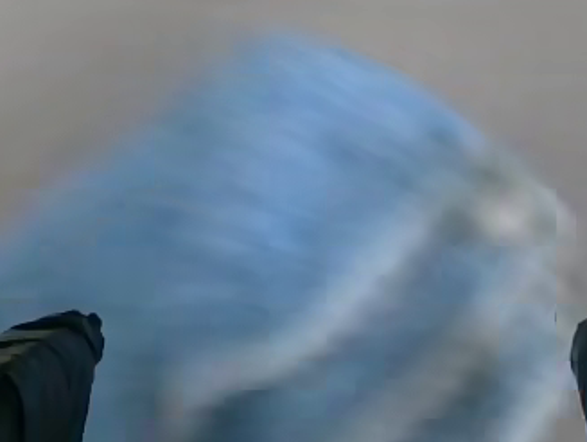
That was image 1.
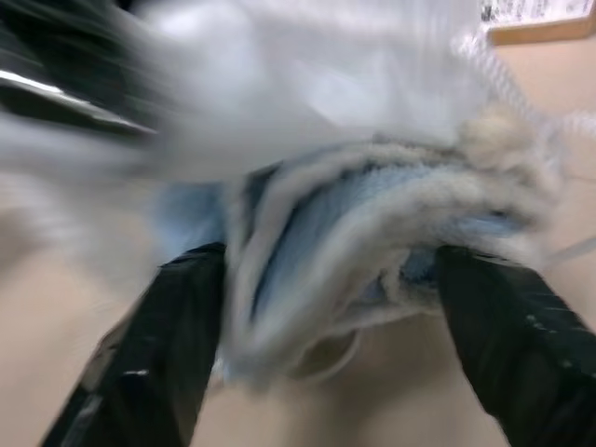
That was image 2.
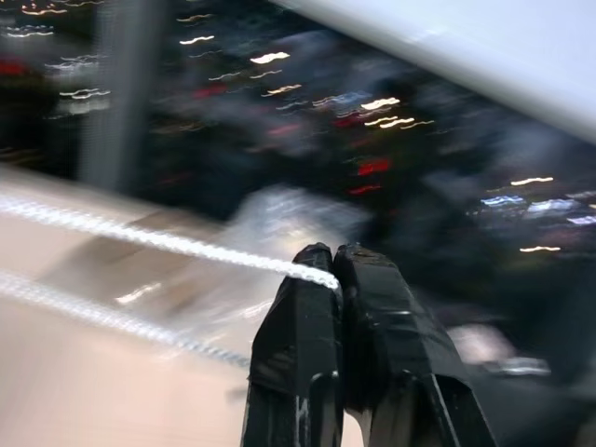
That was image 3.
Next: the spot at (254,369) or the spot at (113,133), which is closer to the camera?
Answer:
the spot at (254,369)
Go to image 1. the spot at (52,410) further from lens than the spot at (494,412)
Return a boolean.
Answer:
False
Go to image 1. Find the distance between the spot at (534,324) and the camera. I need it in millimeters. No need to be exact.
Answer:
That's 159 mm.
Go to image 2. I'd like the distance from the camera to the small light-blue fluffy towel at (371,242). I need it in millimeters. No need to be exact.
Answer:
Roughly 79 mm.
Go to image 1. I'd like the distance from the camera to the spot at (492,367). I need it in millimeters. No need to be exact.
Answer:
It's 150 mm away.
